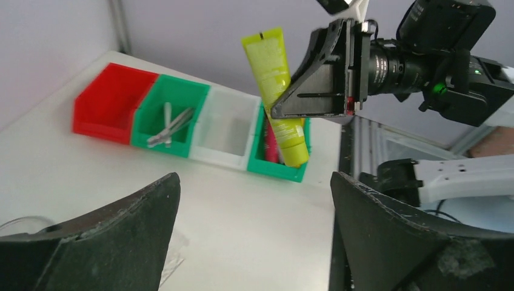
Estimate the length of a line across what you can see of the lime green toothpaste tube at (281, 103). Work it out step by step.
Actual size ≈ 14.7 cm
Edge pixels: (260, 33), (300, 164)
Apparent size = √((300 − 260)² + (164 − 33)²) = 137 px
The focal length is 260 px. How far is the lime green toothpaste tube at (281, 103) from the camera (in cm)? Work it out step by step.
Distance from the camera = focal length × actual size / apparent size = 260 × 14.7 / 137 = 27.9 cm
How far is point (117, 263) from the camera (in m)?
0.082
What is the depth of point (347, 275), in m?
0.479
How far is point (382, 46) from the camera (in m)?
0.289
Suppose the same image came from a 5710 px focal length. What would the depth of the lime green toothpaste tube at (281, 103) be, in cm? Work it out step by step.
Distance from the camera = focal length × actual size / apparent size = 5710 × 14.7 / 137 = 612.7 cm
